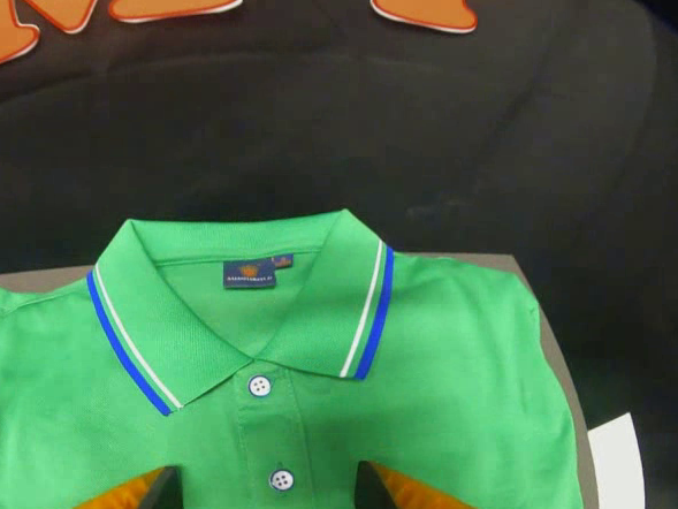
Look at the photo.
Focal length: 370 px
Depth reading at pixel <462, 68>? Use a full sentence.
Seen from the camera, pixel <462, 68> lies at a depth of 469 mm.
Depth reading at pixel <4, 219>? Use a full sentence.
Seen from the camera, pixel <4, 219> lies at a depth of 446 mm.
Depth reading at pixel <0, 120>? Use a full sentence.
Seen from the camera, pixel <0, 120> lies at a depth of 326 mm.
Depth reading at pixel <230, 96>? Use a full sentence.
Seen from the camera, pixel <230, 96> lies at a depth of 442 mm.
